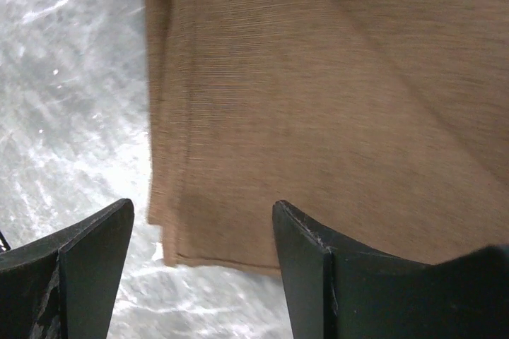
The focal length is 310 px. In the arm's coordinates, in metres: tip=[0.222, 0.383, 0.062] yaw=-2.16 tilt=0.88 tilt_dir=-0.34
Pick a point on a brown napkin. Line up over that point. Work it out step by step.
Brown napkin: pixel (331, 102)
Where the gripper would land: (218, 199)
Offset right in the picture: about 0.061 m
Offset up in the picture: about 0.054 m
Picture right, in the arm's axes = (cos(yaw), sin(yaw)) = (cos(-2.16), sin(-2.16)) = (-0.556, -0.831)
Picture up, in the arm's axes = (-sin(yaw), cos(yaw)) = (0.831, -0.556)
Move = offset right * picture right + offset up * picture up = 0.061 * (-0.556, -0.831) + 0.054 * (0.831, -0.556) = (0.011, -0.081) m
Goal = tip + move = (0.222, 0.383) + (0.011, -0.081) = (0.233, 0.302) m
Distance to move = sqrt(0.011^2 + (-0.081)^2) = 0.082 m
Lined up before moving (within 0.02 m)? 0.082 >= 0.02, so no
